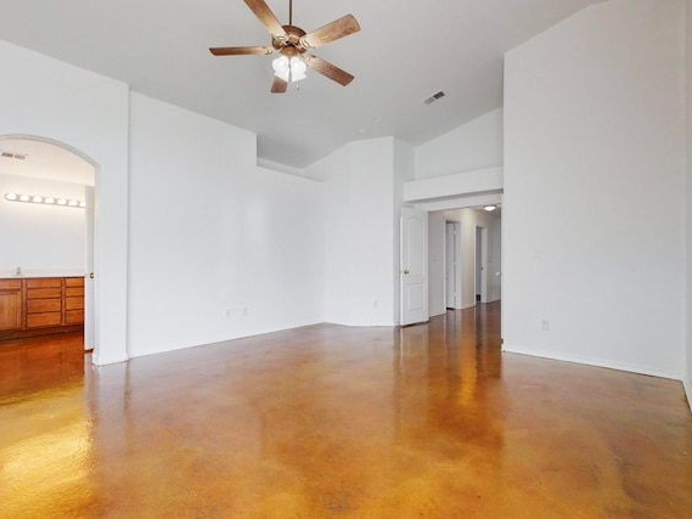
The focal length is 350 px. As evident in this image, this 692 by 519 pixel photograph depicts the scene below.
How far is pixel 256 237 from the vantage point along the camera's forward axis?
563 centimetres

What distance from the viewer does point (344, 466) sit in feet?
6.64

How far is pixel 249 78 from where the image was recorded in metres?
4.34

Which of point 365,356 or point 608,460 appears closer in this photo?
point 608,460

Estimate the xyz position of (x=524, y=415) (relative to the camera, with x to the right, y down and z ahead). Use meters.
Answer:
(1.38, 1.20, 2.76)

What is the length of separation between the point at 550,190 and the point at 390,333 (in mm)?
3061

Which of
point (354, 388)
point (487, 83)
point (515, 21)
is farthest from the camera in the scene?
point (487, 83)

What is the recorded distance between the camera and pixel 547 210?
4.47 metres

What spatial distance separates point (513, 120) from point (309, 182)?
347 cm

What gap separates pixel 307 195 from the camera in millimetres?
6519

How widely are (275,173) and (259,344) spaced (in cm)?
286

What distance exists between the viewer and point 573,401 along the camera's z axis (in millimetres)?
3070

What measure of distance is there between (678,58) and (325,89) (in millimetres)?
3843

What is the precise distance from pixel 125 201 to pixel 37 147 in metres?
1.88

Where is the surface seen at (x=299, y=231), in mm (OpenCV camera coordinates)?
(-856, -515, 6394)

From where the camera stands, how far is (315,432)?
2.42 m

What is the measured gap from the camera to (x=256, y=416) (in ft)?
8.72

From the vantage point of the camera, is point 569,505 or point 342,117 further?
point 342,117

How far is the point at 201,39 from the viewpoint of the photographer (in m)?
3.61

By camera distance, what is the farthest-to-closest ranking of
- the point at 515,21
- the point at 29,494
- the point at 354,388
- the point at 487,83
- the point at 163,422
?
the point at 487,83, the point at 515,21, the point at 354,388, the point at 163,422, the point at 29,494

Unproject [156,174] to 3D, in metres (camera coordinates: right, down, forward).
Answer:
(-2.47, -1.11, 4.46)

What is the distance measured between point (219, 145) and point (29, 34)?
2.27 metres

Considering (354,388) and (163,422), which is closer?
(163,422)
